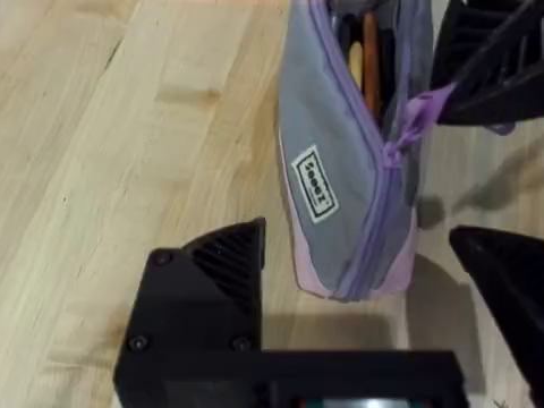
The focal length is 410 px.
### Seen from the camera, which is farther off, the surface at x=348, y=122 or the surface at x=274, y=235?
The surface at x=274, y=235

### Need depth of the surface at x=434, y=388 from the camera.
Approx. 4.2 in

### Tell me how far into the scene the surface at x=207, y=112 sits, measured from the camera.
Approx. 12.1 in

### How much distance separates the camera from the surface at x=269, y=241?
Approx. 10.7 in

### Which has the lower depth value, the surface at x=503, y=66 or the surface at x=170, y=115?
The surface at x=503, y=66

